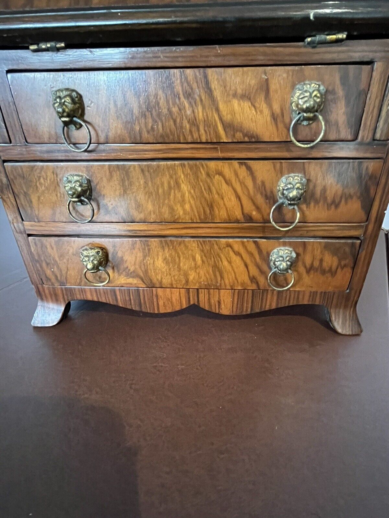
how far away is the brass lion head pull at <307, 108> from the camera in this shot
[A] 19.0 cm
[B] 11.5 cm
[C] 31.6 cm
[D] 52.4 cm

C

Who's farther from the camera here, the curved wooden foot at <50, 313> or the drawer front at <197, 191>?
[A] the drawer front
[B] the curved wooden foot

B

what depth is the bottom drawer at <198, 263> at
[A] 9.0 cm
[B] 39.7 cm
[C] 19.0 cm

B

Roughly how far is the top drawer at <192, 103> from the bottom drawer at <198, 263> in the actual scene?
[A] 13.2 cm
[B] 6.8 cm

A

